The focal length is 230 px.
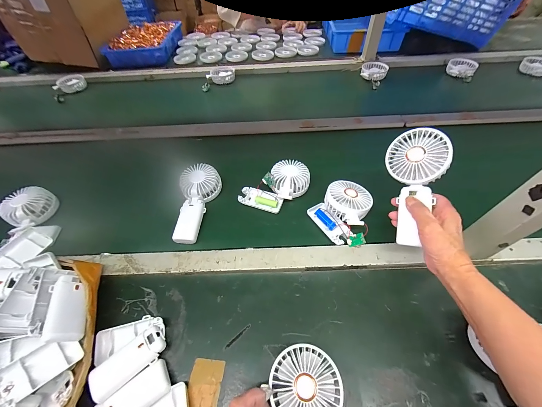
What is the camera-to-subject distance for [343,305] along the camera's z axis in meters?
0.370

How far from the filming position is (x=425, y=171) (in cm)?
34.7

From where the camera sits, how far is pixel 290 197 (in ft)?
1.558

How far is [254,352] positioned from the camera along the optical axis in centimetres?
33.7

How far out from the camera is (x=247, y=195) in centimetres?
50.5

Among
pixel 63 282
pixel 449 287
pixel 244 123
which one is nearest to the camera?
pixel 449 287

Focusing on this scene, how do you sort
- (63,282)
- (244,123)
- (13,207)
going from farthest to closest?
(244,123), (13,207), (63,282)

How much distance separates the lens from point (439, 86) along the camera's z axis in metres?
0.853

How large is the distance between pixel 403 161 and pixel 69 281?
0.543 m

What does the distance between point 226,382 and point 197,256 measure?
0.198m

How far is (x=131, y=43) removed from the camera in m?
0.882

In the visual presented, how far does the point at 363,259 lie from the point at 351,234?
0.048 m

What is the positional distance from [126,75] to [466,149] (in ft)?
3.924

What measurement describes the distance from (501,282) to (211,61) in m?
1.062

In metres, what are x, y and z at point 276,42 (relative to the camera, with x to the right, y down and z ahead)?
(0.022, -0.701, 0.993)

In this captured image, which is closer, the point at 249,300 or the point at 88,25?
the point at 249,300

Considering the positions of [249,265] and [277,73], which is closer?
[249,265]

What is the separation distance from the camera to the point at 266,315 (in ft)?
1.201

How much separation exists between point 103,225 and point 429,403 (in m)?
0.877

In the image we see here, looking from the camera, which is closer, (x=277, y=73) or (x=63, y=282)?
(x=63, y=282)

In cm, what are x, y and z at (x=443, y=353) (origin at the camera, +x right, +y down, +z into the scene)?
(24.8, 21.5, 32.8)

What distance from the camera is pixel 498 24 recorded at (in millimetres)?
823

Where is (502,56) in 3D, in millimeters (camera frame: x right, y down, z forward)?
(871, -555, 858)
